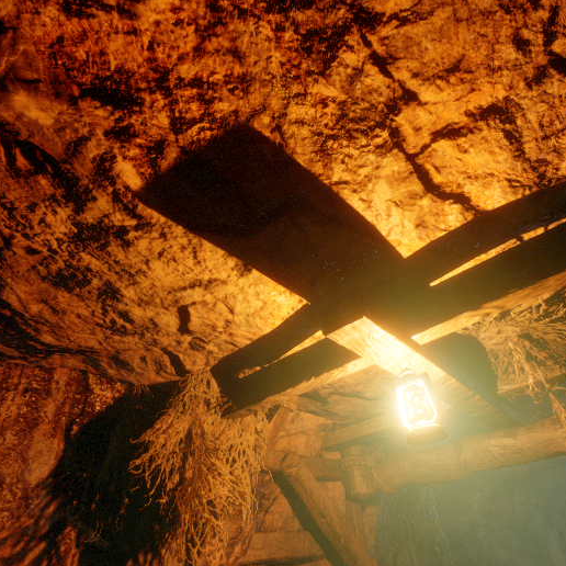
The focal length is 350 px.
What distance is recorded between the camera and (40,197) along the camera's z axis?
64.5 inches

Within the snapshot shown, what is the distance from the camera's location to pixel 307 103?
1.33m

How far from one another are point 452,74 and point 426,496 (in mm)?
7563

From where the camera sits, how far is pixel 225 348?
298 centimetres

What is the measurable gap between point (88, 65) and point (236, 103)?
491mm

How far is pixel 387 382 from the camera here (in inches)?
152

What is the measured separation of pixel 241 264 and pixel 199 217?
0.49 metres

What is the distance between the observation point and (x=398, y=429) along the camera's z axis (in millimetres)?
4070

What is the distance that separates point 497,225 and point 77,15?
220 centimetres

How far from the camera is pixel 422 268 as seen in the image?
7.59 ft

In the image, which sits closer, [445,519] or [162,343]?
[162,343]

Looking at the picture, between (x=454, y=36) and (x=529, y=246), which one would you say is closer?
(x=454, y=36)

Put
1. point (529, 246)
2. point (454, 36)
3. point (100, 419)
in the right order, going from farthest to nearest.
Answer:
point (100, 419) → point (529, 246) → point (454, 36)

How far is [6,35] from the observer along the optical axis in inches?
42.8

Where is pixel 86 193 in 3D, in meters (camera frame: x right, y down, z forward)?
(-0.89, -0.41, 1.63)

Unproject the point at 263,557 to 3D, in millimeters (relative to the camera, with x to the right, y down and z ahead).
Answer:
(-173, 2629, 3501)

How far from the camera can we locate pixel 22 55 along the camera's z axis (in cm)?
114

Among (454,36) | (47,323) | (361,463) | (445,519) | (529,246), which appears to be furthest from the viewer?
(445,519)

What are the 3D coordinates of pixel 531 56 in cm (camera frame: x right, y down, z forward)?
(100, -92, 133)

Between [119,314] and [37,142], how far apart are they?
132 cm

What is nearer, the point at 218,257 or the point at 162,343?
the point at 218,257

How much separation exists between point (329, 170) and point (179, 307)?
1.48 m

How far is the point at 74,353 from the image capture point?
2840 mm
